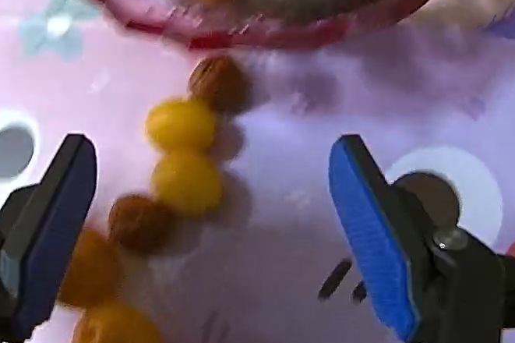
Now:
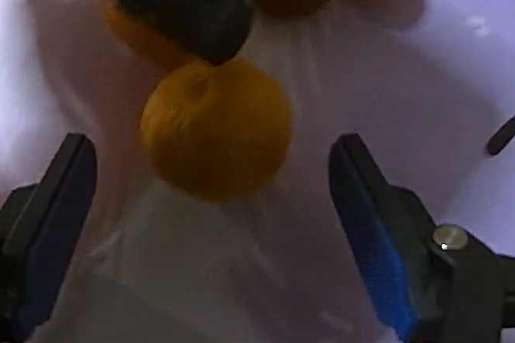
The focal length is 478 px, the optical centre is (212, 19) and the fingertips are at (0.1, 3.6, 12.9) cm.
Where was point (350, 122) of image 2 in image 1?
[210, 310]
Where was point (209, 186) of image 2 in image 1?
out of view
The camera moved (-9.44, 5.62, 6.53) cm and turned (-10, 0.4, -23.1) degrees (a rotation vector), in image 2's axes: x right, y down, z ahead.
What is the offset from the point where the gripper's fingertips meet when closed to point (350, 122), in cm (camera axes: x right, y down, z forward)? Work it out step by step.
Match in image 1: (210, 310)
Lens distortion: too large to triangulate
Depth ≈ 15.1 cm
Right of the camera ≈ 4.6 cm
Down from the camera ≈ 3.4 cm
Offset = (right, down, depth) - fingertips = (4.6, 3.4, 15.1) - (0.1, 3.6, 12.9) = (4.5, -0.2, 2.2) cm
Between the fingers? no
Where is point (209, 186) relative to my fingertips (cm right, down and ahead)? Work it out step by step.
Match in image 1: out of view, so can't triangulate
Depth ≈ 11.7 cm
Right of the camera ≈ -0.1 cm
Down from the camera ≈ 4.3 cm
Offset = (right, down, depth) - fingertips = (-0.1, 4.3, 11.7) - (0.1, 3.6, 12.9) = (-0.2, 0.7, -1.2) cm
Between the fingers? yes
